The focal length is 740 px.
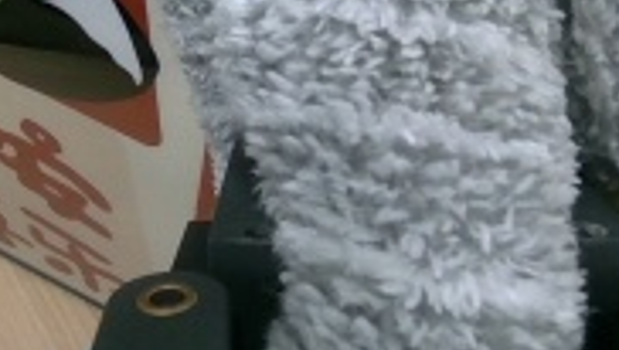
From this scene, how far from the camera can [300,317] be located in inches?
2.94

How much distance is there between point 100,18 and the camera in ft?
0.54

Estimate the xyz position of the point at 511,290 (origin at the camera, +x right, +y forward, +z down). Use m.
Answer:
(0.019, 0.070, 0.011)

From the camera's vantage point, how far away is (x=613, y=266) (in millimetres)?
76

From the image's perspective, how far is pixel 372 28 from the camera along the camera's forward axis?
7.0 cm

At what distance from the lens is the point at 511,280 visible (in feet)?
0.23

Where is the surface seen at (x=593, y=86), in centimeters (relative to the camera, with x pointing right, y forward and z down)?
(3.2, 8.2, -1.0)

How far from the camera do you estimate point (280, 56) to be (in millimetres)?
73

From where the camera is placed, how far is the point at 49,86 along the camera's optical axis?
198 mm

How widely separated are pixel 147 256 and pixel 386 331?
197 mm

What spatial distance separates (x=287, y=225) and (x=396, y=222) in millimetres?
12

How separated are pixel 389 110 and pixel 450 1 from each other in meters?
0.01

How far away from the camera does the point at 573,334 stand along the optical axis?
0.07 metres

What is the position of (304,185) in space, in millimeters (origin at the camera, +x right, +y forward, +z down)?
(0, 75, 1)

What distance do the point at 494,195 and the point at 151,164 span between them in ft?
0.49

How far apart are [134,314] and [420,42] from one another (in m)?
0.04

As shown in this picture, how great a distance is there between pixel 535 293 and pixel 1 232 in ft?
0.95

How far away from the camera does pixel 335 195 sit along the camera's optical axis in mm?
74
